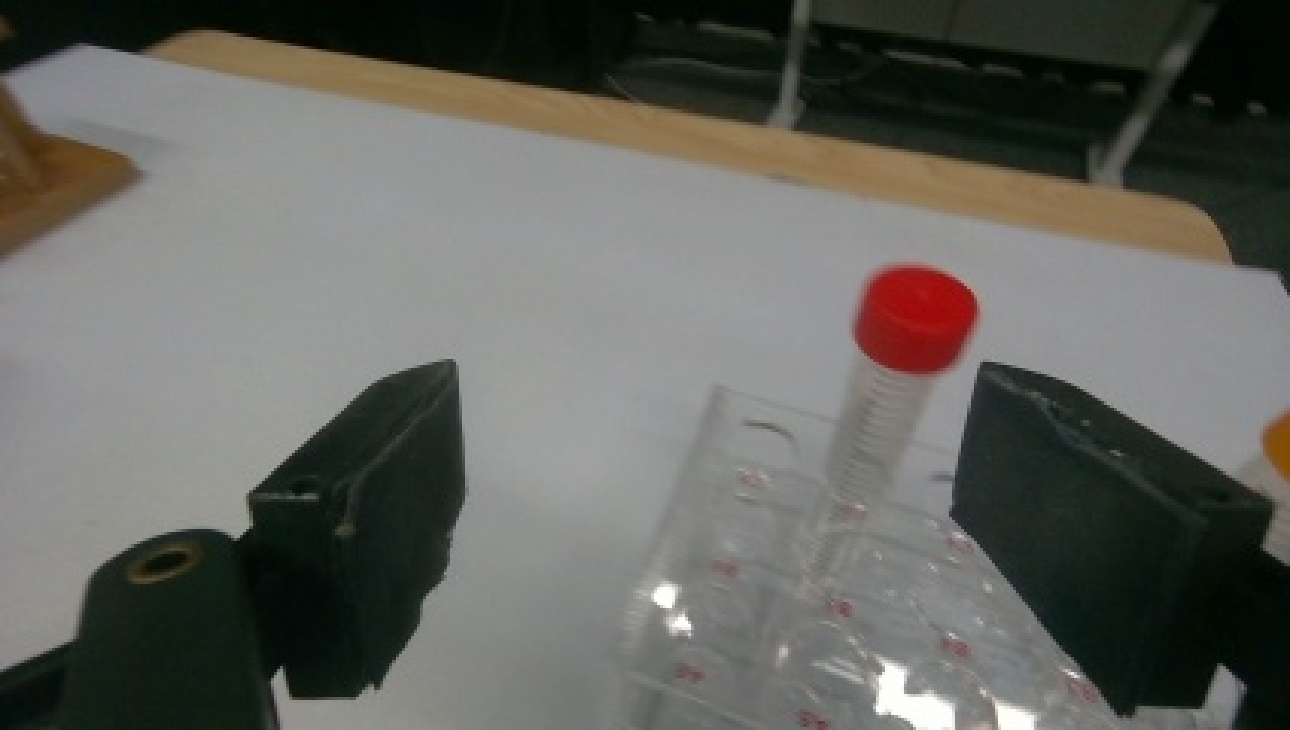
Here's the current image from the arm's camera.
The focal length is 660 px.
Set the gripper width for the red cap at pixel x=917, y=317: how wide is it in centimetres? -> 1.8
Say the depth of the red cap at pixel x=917, y=317. Answer in centimetres. -> 11.7
